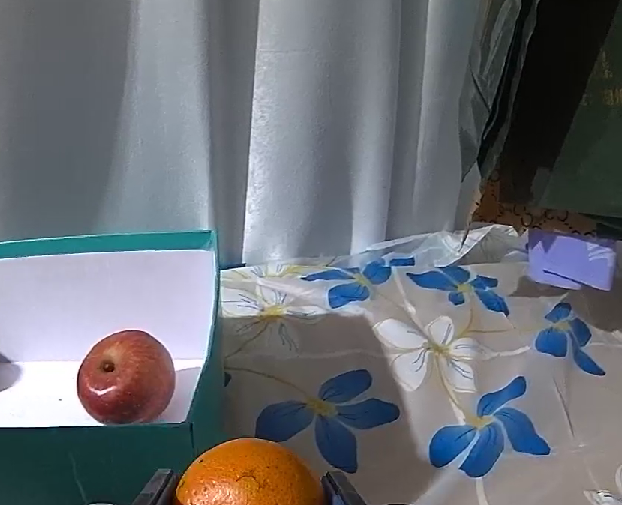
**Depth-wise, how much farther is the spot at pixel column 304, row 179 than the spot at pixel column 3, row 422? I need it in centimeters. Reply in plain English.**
The additional distance from the camera to the spot at pixel column 304, row 179, beyond the spot at pixel column 3, row 422, is 21.4 centimeters.

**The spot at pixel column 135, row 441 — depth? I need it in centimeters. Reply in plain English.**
The camera sees the spot at pixel column 135, row 441 at a depth of 20.4 centimeters.

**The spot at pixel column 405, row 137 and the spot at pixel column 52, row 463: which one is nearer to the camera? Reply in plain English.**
When the spot at pixel column 405, row 137 and the spot at pixel column 52, row 463 are compared by distance to the camera, the closer is the spot at pixel column 52, row 463.

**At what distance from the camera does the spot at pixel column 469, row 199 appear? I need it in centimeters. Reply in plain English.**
Judging by eye, the spot at pixel column 469, row 199 is 63.5 centimeters from the camera.

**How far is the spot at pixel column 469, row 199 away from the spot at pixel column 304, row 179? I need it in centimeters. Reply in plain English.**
The spot at pixel column 304, row 179 lies at a distance from the spot at pixel column 469, row 199 of about 20.4 centimeters.

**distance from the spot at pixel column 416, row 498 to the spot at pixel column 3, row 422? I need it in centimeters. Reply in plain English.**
The distance separating the spot at pixel column 416, row 498 and the spot at pixel column 3, row 422 is roughly 29.0 centimeters.

